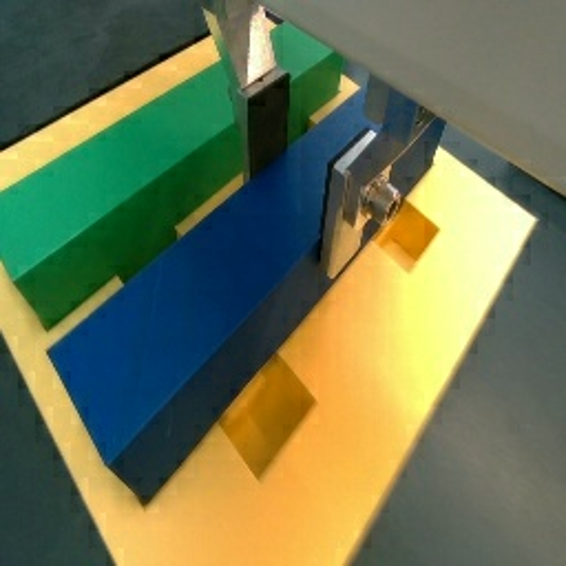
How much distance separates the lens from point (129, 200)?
144 millimetres

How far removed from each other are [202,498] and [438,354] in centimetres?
10.8

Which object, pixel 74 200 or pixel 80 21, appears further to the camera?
pixel 80 21

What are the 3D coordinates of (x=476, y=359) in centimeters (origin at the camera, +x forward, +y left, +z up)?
(21.4, -12.5, -3.5)

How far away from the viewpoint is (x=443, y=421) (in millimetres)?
196

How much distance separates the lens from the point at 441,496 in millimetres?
179

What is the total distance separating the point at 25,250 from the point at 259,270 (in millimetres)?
89

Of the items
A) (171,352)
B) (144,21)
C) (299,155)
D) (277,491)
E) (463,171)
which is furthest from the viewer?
(144,21)

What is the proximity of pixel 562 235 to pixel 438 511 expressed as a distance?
0.20m

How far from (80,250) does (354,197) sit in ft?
0.35

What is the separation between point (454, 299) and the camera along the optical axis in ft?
0.54

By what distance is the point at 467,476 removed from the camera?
0.18 m

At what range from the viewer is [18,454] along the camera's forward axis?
175mm

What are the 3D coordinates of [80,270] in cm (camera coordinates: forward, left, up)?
(14.2, 8.1, 0.5)

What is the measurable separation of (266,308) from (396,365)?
66mm

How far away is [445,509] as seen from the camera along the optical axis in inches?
6.93

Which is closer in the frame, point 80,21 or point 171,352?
point 171,352

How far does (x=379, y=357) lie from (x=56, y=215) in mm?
140

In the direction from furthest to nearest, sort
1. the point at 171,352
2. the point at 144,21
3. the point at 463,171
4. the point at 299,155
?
the point at 144,21 > the point at 463,171 > the point at 299,155 > the point at 171,352

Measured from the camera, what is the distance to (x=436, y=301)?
0.16m

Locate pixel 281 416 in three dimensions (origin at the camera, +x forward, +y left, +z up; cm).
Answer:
(16.3, -0.3, -4.6)

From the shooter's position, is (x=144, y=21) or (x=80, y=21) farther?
(x=144, y=21)

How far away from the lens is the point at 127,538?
115 millimetres
